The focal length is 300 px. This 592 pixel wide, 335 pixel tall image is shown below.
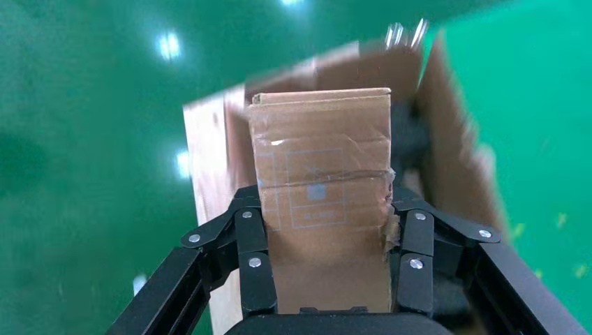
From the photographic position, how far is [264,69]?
0.536 m

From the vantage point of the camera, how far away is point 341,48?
20.24 inches

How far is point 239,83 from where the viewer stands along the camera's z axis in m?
0.543

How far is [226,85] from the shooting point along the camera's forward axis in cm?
54.7

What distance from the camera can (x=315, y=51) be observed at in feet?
1.712
